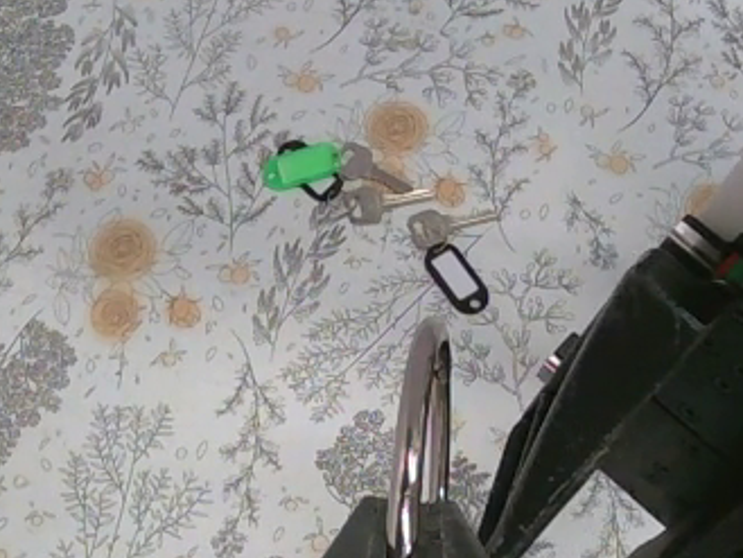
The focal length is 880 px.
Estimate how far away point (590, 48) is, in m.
0.57
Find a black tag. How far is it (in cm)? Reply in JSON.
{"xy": [461, 283], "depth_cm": 51.0}
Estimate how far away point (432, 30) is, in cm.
56.9
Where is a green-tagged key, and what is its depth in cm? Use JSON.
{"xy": [310, 163], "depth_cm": 52.7}
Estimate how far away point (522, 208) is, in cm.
53.0
